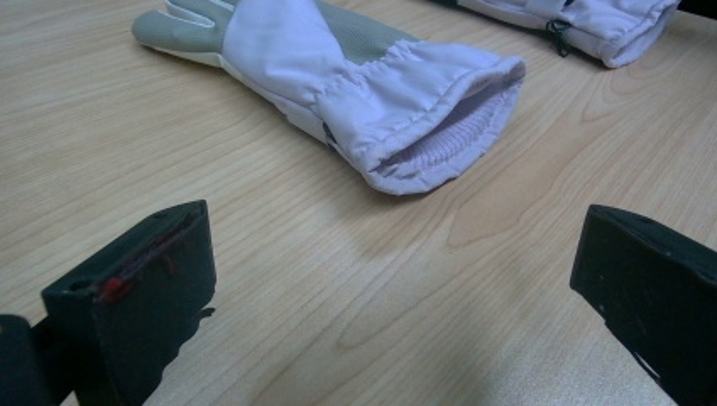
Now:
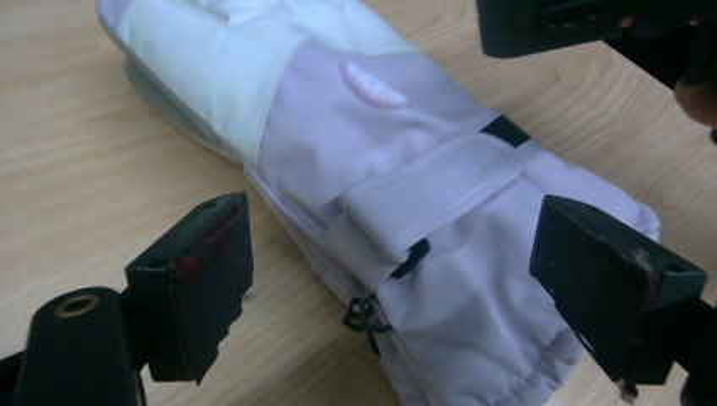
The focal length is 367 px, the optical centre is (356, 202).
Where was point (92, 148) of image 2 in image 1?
[130, 83]
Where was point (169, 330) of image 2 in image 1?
on the gripper
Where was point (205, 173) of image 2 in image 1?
[222, 87]
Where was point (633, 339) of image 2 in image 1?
on the gripper
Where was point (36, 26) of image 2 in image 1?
[82, 26]
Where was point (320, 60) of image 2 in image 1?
out of view
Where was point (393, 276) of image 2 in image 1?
moved
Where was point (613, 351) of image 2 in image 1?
on the gripper
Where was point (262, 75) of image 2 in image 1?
out of view
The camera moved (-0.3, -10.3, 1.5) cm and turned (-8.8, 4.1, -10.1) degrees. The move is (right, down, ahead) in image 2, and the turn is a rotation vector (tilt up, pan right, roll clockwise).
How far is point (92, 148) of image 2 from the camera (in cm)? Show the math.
Same point in image 1: (130, 83)
Lens distortion: small
Without the rotation = (130, 83) rotated by (8.8, -4.1, 10.1) degrees = (106, -37)
Disparity in y = -37 − 148 = -185 px
Pixels from centre = -37 − 202 = -239 px
Depth = (focal length × move down − pixels from centre × move ahead) / disparity = (367 × (-10.3) − (-239) × 1.5) / (-185) = (-3780.1 − (-358.5)) / (-185) = -3421.6 / (-185) = 18.5 cm
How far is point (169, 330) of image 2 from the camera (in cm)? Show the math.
Same point in image 1: it moves with the camera, so can't triangulate
Estimated depth ≈ 6.3 cm
